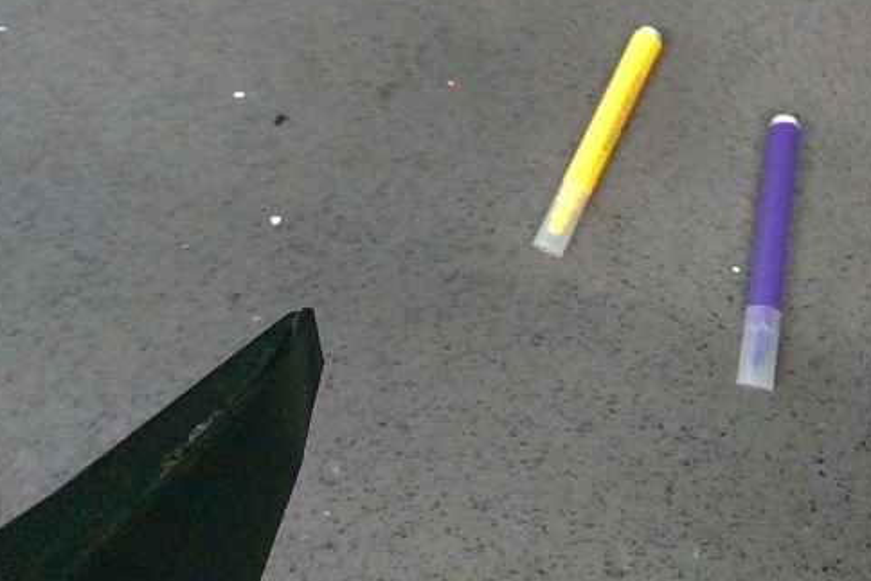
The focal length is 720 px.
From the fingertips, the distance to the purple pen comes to 26 centimeters.
